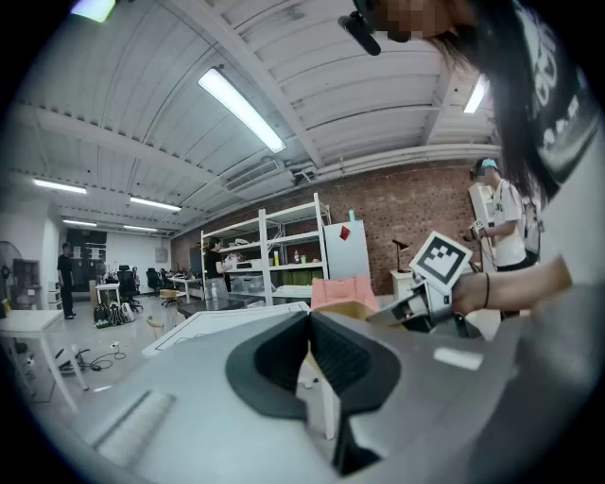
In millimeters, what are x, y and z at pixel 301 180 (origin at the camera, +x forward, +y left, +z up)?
(2788, 96, 1281)

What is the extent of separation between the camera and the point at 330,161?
2.63 meters

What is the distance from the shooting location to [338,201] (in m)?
2.59

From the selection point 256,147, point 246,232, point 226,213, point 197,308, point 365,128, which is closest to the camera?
point 197,308

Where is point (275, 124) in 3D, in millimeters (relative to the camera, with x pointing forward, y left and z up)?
(1621, 417, 1636)

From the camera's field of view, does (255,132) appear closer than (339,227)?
Yes

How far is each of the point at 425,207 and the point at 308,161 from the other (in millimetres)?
2277

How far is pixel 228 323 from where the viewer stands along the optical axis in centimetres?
70.0

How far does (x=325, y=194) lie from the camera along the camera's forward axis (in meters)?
2.70

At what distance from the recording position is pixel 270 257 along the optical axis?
289.4 cm

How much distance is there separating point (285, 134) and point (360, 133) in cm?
120.1

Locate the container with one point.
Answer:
(351, 308)

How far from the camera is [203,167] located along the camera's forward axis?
2.21m

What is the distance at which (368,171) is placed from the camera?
2.41m

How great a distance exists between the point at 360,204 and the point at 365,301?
5.638ft

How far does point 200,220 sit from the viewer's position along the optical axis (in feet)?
14.25

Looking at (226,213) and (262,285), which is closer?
(262,285)

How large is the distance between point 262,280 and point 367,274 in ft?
5.44
